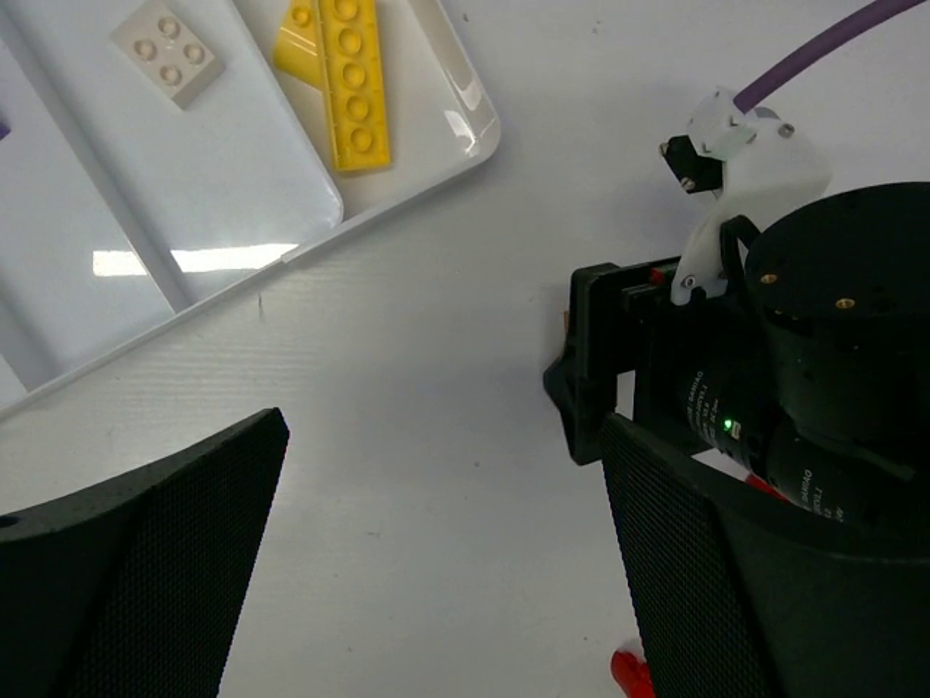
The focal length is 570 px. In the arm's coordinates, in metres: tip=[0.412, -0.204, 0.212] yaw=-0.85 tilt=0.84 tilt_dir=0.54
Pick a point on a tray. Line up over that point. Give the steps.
Tray: pixel (441, 112)
Going straight down, the gripper lands at: (391, 363)
Gap right in the picture ≈ 0.027 m
Gap up in the picture ≈ 0.147 m
Picture right, in the arm's axes = (cos(yaw), sin(yaw)) = (cos(-0.85), sin(-0.85)) = (0.660, -0.751)
Picture up, in the arm's axes = (-sin(yaw), cos(yaw)) = (0.751, 0.660)
Move = gap right × picture right + gap up × picture up = 0.027 × (0.660, -0.751) + 0.147 × (0.751, 0.660) = (0.128, 0.077) m
Goal = tip + move = (0.412, -0.204) + (0.128, 0.077) = (0.540, -0.127) m
Distance to move = √(0.128² + 0.077²) = 0.149 m
Lined up before moving (within 0.02 m)? 0.149 ≥ 0.02, so no
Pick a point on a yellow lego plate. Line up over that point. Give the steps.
Yellow lego plate: pixel (346, 22)
Going straight down, the gripper lands at: (391, 363)
Gap right in the picture ≈ -0.027 m
Gap up in the picture ≈ 0.178 m
Picture right, in the arm's axes = (cos(yaw), sin(yaw)) = (cos(-0.85), sin(-0.85)) = (0.660, -0.751)
Picture up, in the arm's axes = (-sin(yaw), cos(yaw)) = (0.751, 0.660)
Move = gap right × picture right + gap up × picture up = -0.027 × (0.660, -0.751) + 0.178 × (0.751, 0.660) = (0.116, 0.138) m
Goal = tip + move = (0.412, -0.204) + (0.116, 0.138) = (0.528, -0.066) m
Distance to move = √(0.116² + 0.138²) = 0.180 m
Lined up before moving (within 0.02 m)? 0.180 ≥ 0.02, so no
